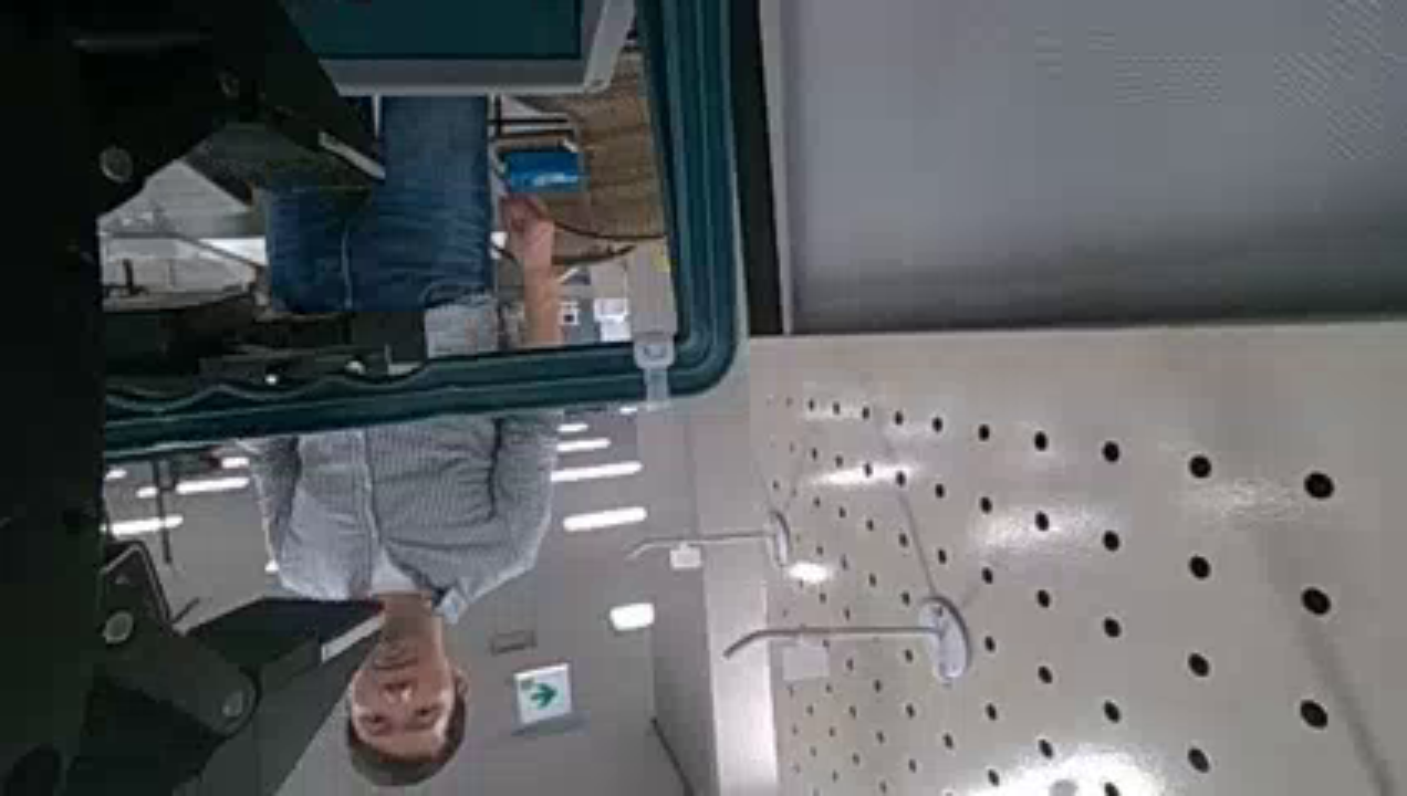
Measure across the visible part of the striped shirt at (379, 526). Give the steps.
True size: about 47.0 cm
Opposite edges: (269, 541), (549, 504)
Apparent size = sqrt((549 - 269)^2 + (541 - 504)^2) = 282 px
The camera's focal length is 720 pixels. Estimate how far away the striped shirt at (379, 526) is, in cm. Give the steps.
Depth = focal length * true size / apparent size = 720 * 47.0 / 282 = 120.0 cm
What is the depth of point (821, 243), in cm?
45.2
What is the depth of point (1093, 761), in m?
0.243
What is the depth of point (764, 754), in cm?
234.7
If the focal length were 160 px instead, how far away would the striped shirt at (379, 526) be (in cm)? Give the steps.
Depth = focal length * true size / apparent size = 160 * 47.0 / 282 = 26.7 cm
